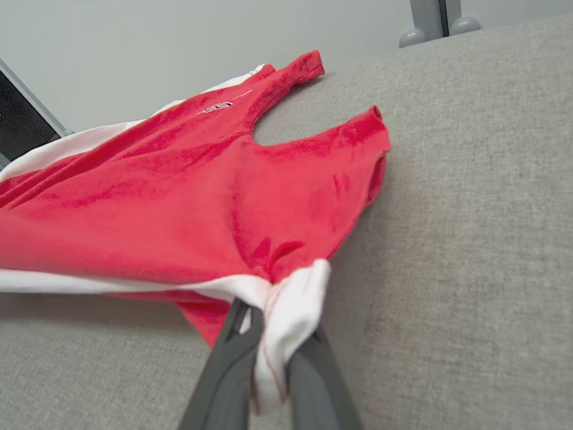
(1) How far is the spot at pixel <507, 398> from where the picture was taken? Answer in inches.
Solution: 3.5 in
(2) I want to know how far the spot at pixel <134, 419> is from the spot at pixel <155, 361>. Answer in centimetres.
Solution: 2.2 cm
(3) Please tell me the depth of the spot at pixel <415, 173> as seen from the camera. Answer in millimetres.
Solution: 165 mm
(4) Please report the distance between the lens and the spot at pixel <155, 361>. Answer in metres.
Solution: 0.141 m
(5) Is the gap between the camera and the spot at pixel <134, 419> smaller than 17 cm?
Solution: Yes
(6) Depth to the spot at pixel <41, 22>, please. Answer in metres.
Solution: 0.833 m
